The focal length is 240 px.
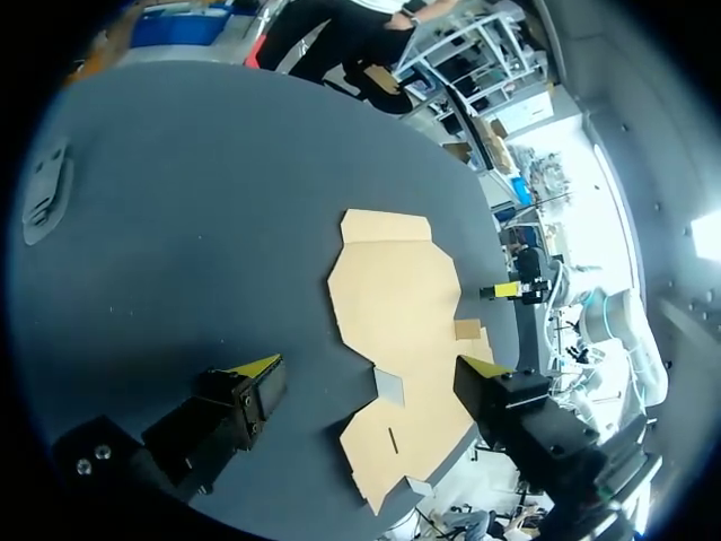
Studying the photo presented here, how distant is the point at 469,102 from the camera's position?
243.9cm

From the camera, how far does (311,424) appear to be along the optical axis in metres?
0.186

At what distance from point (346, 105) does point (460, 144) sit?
6.188 feet

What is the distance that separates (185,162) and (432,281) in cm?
36.4

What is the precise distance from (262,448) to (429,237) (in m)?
0.372

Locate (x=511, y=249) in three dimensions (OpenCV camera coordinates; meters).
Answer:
(2.352, -0.354, 3.164)

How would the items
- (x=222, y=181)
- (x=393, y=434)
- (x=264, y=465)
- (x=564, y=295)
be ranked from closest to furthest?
(x=264, y=465) < (x=222, y=181) < (x=393, y=434) < (x=564, y=295)

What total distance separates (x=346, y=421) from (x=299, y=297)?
138mm

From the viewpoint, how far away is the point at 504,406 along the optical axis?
5.8 centimetres

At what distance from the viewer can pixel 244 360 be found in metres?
0.168

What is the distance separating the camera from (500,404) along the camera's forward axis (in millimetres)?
61

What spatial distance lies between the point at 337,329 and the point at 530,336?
1182mm

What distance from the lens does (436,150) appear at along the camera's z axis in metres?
0.530

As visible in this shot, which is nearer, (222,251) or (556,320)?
(222,251)

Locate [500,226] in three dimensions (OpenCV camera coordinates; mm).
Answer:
(2325, -755, 3432)

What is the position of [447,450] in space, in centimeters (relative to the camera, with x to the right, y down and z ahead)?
(14.4, 30.3, 29.7)

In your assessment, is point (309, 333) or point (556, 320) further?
point (556, 320)

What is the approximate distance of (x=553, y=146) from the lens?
9.615 feet

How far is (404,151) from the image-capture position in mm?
416

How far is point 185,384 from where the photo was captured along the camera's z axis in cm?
12.9

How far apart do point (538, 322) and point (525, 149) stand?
407.0 centimetres

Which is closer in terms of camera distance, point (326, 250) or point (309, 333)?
point (309, 333)

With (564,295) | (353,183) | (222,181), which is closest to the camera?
(222,181)
